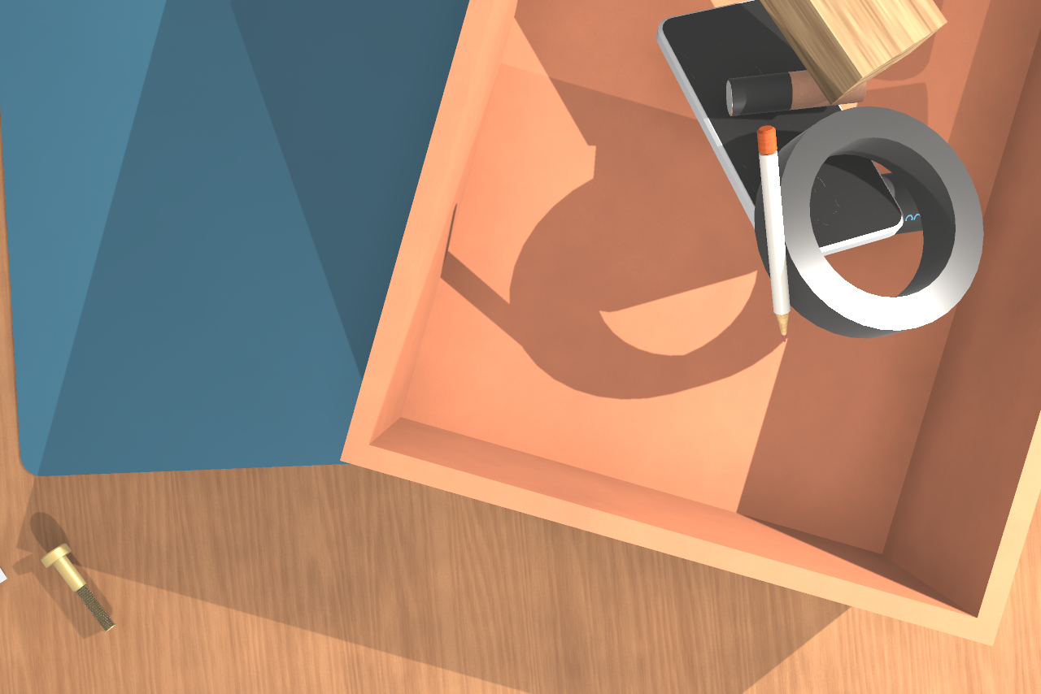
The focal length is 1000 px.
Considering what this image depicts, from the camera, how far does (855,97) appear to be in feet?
1.607

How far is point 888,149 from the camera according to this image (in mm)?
477

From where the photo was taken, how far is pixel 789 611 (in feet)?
1.852

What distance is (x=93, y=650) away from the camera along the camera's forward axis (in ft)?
1.856

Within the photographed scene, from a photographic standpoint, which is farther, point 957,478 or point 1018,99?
point 1018,99

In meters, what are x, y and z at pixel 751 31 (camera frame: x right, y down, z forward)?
(0.123, -0.167, 0.530)

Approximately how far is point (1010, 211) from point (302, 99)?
38.3 cm

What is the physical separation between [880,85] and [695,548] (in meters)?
0.284

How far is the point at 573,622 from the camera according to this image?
0.565 metres

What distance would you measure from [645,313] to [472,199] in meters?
0.115

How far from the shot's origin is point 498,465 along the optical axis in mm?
487

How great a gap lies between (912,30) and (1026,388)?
0.170 meters

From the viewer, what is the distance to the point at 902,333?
1.821 ft

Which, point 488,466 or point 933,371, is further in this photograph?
point 933,371

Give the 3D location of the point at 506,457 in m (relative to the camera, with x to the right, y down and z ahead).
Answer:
(-0.007, 0.057, 0.517)

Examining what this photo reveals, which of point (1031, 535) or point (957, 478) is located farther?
point (1031, 535)

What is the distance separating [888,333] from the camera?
46.5 centimetres
